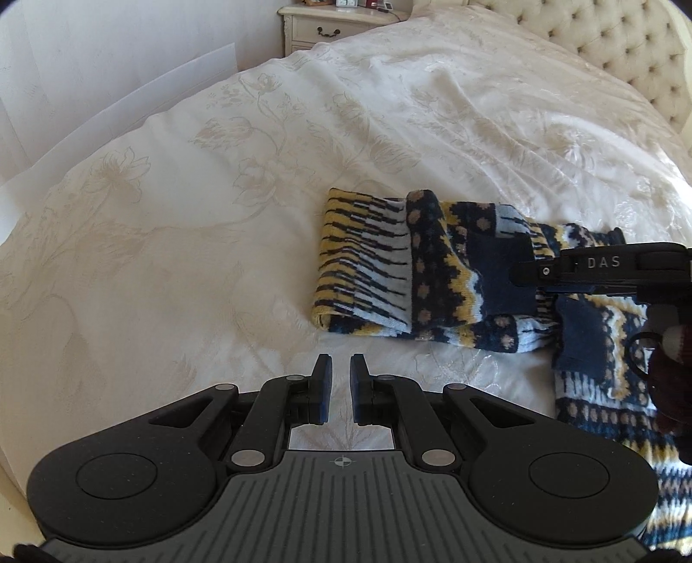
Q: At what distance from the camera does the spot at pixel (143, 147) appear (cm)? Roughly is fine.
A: 23 cm
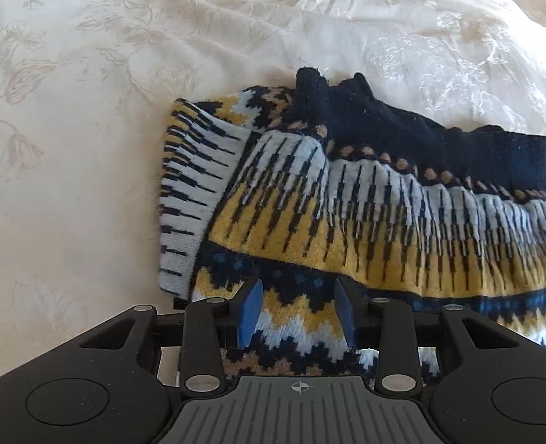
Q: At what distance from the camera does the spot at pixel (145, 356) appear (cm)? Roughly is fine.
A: 8 cm
